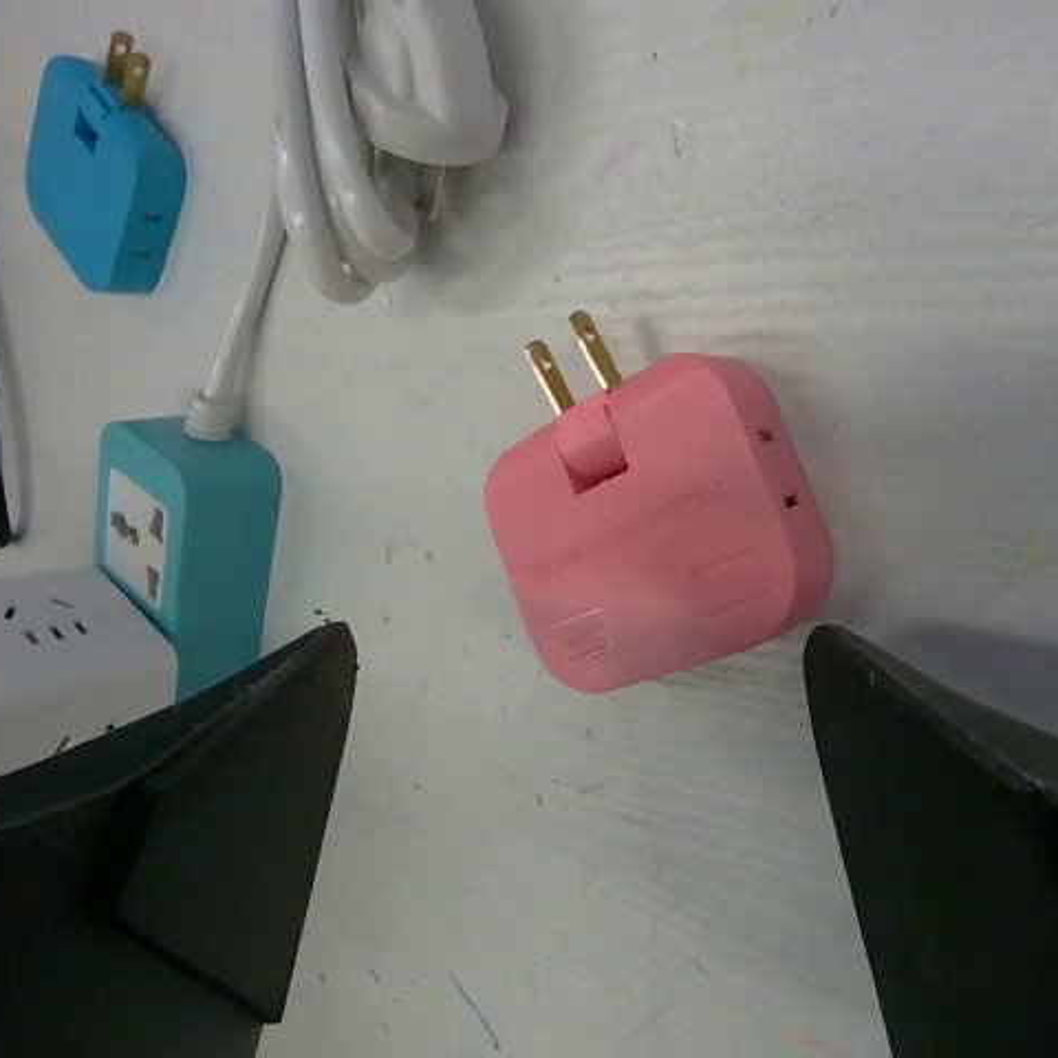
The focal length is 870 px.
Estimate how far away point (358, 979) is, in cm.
27.9
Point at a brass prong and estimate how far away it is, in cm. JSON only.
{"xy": [560, 397], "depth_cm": 18.3}
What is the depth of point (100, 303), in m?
0.306
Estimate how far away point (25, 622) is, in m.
0.239
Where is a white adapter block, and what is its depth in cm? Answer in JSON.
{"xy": [18, 666], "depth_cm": 22.4}
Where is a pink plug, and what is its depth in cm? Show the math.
Pixel: (653, 519)
Opposite edges: (581, 311), (704, 663)
Size in the image = sqrt((704 - 581)**2 + (663 - 311)**2) = 373 px
Physical size ~ 7.5 cm
Distance from the camera = focal length * physical size / size in the image = 870 * 7.5 / 373 = 17.5 cm
